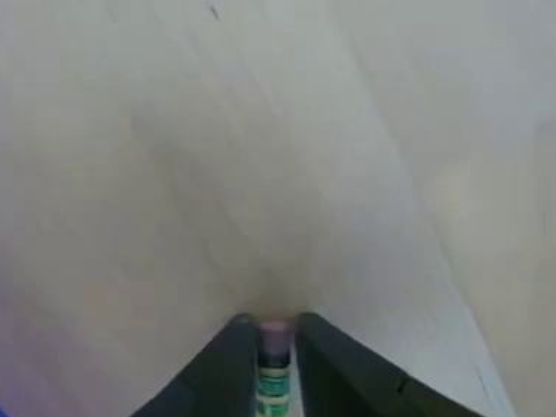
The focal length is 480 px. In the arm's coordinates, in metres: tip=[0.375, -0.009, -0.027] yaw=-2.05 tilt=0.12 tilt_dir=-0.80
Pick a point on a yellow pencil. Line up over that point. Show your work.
Yellow pencil: at (272, 397)
Where the gripper would land: (269, 345)
Error right in the picture ≈ -0.002 m
Error up in the picture ≈ -0.003 m
Picture right, in the arm's axes = (cos(yaw), sin(yaw)) = (cos(-2.05), sin(-2.05)) = (-0.461, -0.887)
Picture up, in the arm's axes = (-sin(yaw), cos(yaw)) = (0.887, -0.461)
Move = error right · picture right + error up · picture up = -0.002 · (-0.461, -0.887) + (-0.003) · (0.887, -0.461) = (-0.002, 0.003) m
New position = tip + move = (0.375, -0.009) + (-0.002, 0.003) = (0.373, -0.006) m
Distance to move = √((-0.002)² + 0.003²) = 0.004 m
Lined up to begin with (within 0.02 m)? 0.004 < 0.02, so yes
